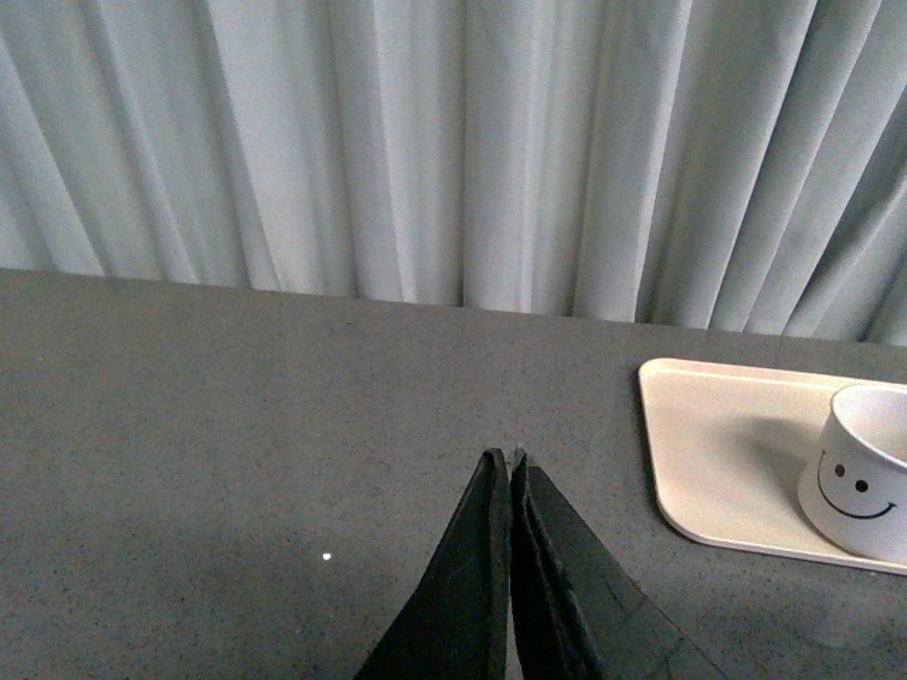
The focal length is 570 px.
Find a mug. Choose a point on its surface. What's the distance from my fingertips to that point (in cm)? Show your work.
Where the fingertips would meet: at (502, 467), depth: about 10.2 cm
Mug: at (852, 489), depth: about 35.5 cm
Ahead = object depth - fingertip depth = 35.5 - 10.2 = 25.3 cm
Right of the fingertips: about 24.4 cm
Down from the fingertips: about 6.8 cm
Straight-line distance = sqrt(ahead^2 + right^2 + down^2) = sqrt(25.3^2 + 24.4^2 + 6.8^2) = 35.8 cm
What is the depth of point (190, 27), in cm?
54.1
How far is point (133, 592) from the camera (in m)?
0.343
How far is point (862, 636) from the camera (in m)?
0.327
